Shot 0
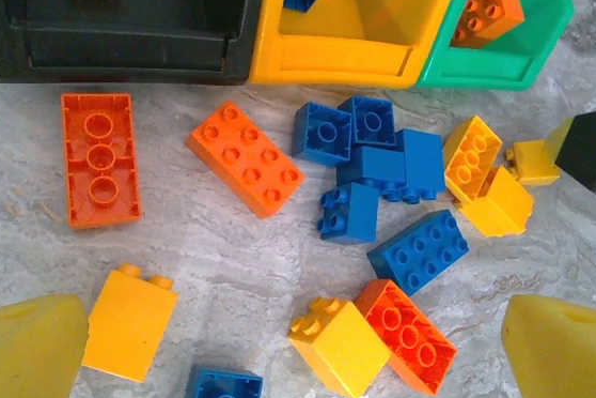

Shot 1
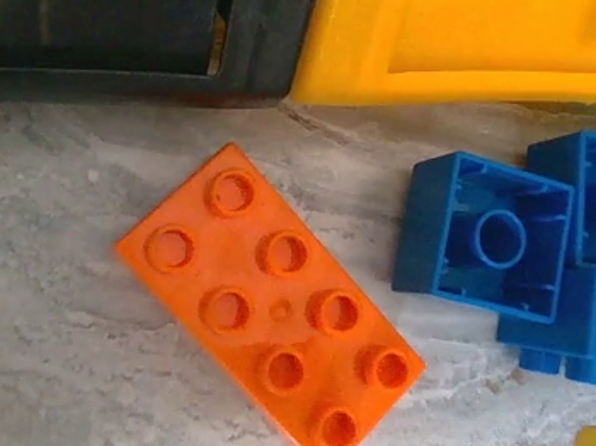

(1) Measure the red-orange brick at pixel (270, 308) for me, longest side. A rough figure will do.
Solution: About 6 centimetres, I think.
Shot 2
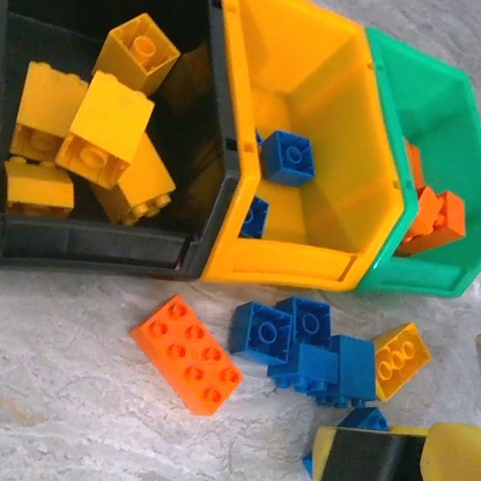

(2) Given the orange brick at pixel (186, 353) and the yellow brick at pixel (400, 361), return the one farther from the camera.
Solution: the yellow brick
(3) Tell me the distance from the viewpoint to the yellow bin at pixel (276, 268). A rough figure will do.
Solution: Approximately 27 centimetres.
